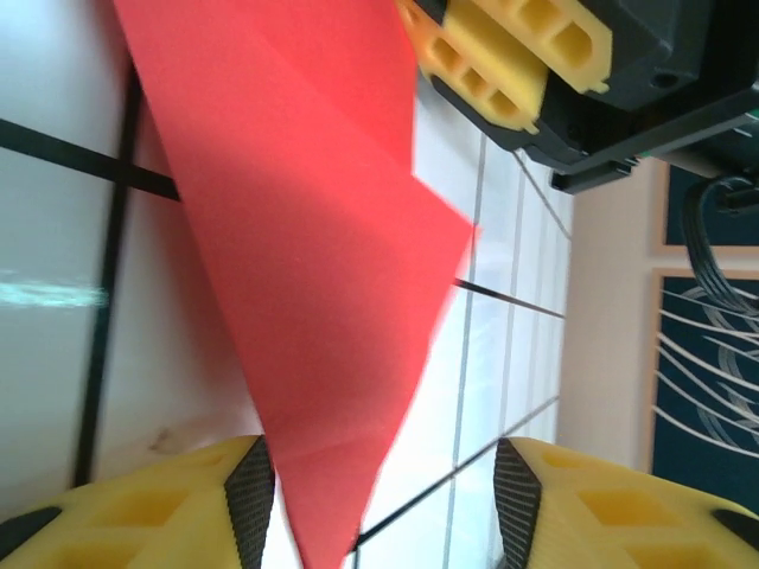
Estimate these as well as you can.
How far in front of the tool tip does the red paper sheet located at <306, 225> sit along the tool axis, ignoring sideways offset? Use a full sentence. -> Looking down the gripper's axis, the fingertips are behind the red paper sheet located at <306, 225> by 22 mm.
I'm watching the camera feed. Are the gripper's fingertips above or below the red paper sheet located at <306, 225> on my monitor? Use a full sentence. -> In the image, the gripper's fingertips are below the red paper sheet located at <306, 225>.
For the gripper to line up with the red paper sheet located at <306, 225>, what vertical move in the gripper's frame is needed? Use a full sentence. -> In the gripper's frame, the red paper sheet located at <306, 225>'s up/down displacement from the approach line is 41 mm up.
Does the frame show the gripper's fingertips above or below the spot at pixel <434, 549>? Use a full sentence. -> In the frame, the gripper's fingertips are above the spot at pixel <434, 549>.
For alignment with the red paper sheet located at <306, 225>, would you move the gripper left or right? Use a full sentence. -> Relative to my fingers, the red paper sheet located at <306, 225> is on my left.
